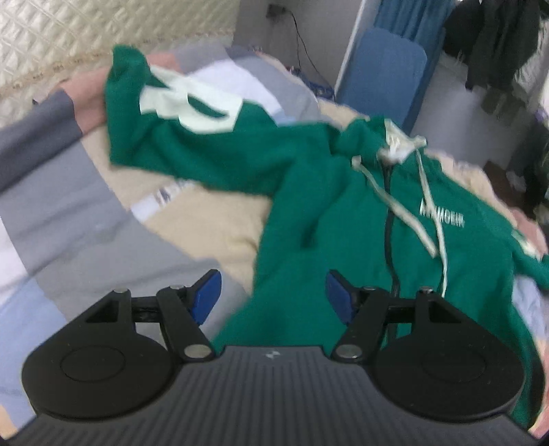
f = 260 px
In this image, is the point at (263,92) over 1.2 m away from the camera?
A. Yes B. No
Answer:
B.
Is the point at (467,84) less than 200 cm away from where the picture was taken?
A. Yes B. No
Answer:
A.
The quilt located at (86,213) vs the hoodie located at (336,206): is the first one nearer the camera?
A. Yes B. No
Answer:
A.
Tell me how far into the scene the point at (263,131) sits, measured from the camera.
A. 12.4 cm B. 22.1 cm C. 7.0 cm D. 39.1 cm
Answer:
D.
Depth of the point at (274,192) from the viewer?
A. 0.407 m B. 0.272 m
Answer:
A.
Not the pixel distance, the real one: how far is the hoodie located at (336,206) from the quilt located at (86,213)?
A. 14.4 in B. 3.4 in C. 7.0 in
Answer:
A.
